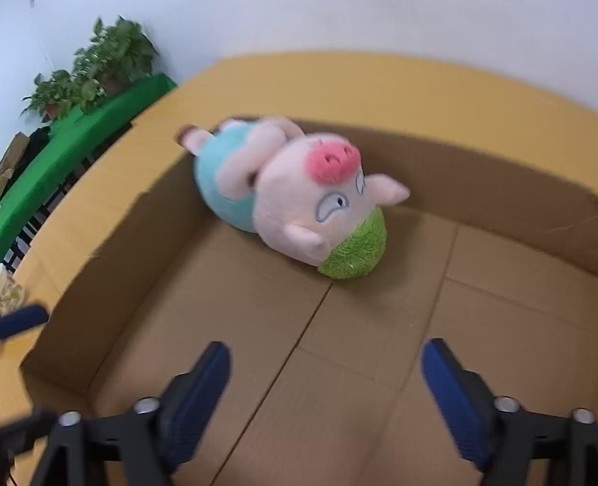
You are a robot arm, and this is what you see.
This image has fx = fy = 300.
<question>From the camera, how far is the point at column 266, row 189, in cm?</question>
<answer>approx. 20.1 cm</answer>
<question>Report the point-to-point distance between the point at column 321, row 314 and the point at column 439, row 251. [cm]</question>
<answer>approx. 11.5 cm</answer>
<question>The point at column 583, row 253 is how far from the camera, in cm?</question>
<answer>approx. 17.7 cm</answer>
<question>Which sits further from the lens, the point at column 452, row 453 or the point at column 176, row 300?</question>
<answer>the point at column 176, row 300</answer>
